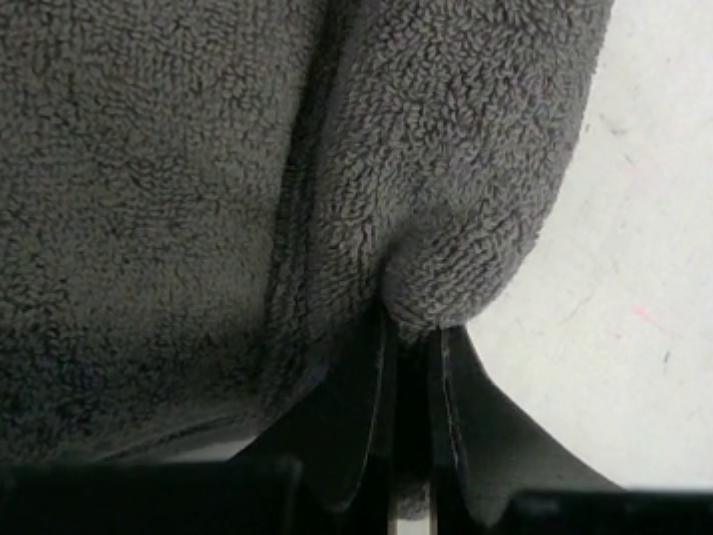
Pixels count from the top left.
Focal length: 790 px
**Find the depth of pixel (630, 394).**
Its depth is about 285 millimeters.

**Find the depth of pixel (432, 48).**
Its depth is about 131 millimeters.

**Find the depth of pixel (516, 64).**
Its depth is about 131 millimeters.

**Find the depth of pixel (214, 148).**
Its depth is about 151 millimeters.

